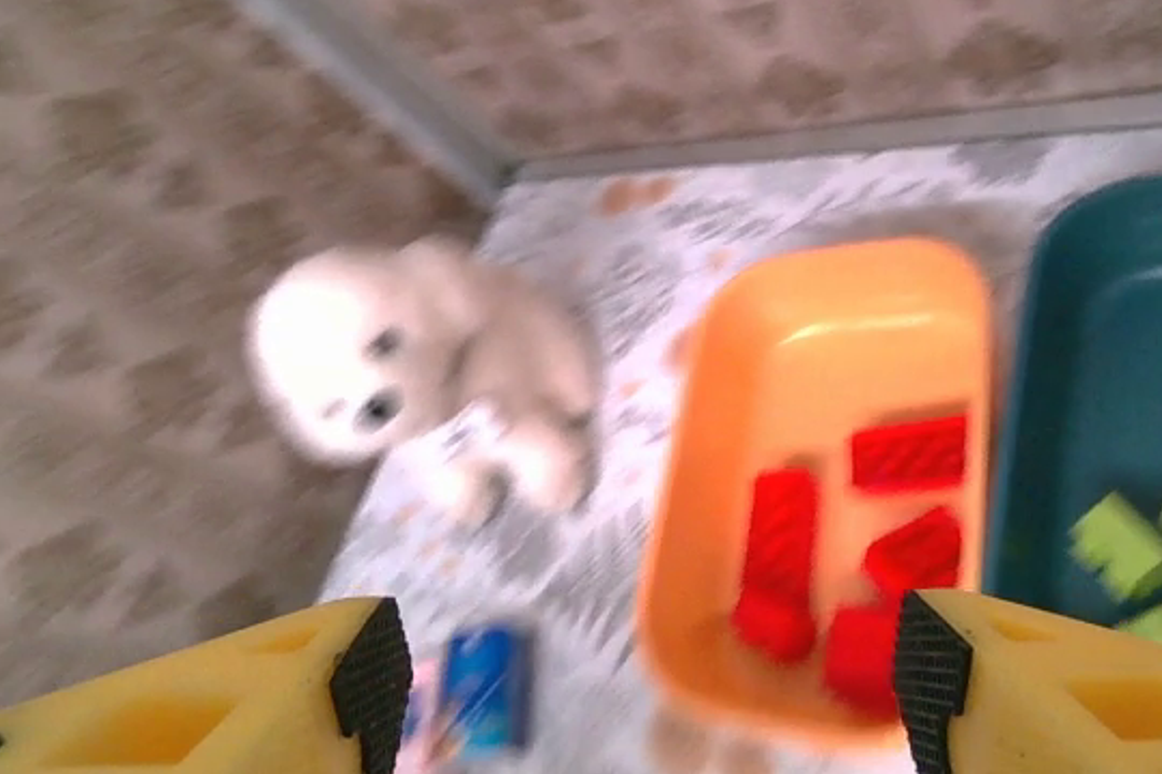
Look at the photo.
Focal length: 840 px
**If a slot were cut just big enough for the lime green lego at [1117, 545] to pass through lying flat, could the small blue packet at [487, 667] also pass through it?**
No

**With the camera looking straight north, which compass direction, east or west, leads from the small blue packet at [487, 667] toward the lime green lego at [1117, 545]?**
East

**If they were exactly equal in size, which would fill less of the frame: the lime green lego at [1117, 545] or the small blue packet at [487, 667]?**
The small blue packet

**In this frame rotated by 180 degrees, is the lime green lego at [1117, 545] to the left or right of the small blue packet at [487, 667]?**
Left

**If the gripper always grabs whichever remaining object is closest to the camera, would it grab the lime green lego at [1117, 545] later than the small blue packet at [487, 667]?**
No

